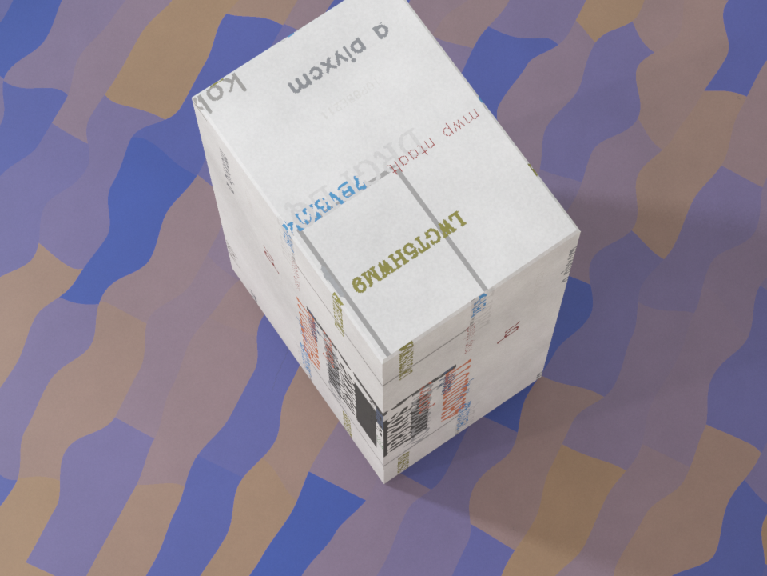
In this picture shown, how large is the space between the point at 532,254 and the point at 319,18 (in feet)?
0.29

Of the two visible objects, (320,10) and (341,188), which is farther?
(320,10)

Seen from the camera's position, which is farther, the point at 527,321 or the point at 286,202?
the point at 527,321

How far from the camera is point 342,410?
689 millimetres

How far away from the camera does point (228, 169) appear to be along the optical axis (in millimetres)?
597

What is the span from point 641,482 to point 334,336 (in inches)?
5.91

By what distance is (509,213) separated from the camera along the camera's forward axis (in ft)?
1.86

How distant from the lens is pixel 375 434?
2.136ft

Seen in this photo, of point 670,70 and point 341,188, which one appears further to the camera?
point 670,70

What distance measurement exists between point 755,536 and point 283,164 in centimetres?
22.7

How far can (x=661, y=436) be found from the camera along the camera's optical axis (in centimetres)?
71.1

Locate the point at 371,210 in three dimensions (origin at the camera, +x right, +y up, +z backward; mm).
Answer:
(-3, 21, -568)

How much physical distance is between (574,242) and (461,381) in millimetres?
81

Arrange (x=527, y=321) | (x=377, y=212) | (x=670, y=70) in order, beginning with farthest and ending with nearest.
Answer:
(x=670, y=70)
(x=527, y=321)
(x=377, y=212)

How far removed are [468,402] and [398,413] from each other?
5.8 centimetres

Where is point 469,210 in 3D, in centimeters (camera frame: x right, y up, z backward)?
(2.3, 2.0, -56.8)

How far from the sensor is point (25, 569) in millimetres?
699

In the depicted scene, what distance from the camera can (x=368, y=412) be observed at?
635 millimetres

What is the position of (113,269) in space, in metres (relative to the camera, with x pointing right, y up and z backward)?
(-0.091, 0.006, -0.728)

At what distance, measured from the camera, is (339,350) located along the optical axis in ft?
2.01

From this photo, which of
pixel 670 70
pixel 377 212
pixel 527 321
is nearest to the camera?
pixel 377 212

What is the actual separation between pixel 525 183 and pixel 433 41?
47 millimetres

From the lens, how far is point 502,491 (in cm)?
70.6
